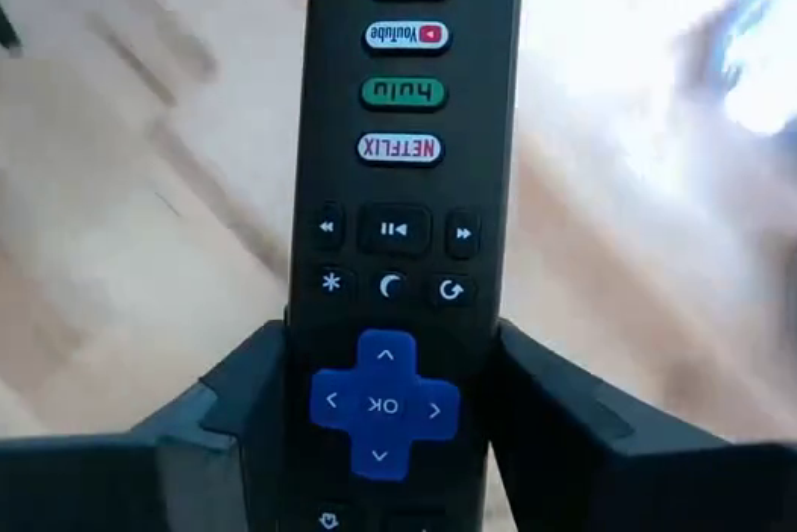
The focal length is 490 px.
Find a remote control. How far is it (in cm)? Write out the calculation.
Position in the image: (411, 46)
Edge pixels: (292, 251), (501, 265)
Size in the image = sqrt((501 - 292)**2 + (265 - 251)**2) = 209 px
Real size ~ 3.8 cm
Depth = focal length * real size / size in the image = 490 * 3.8 / 209 = 8.9 cm
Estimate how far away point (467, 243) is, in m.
0.087
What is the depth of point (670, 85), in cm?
25.4
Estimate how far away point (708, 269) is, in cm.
23.8
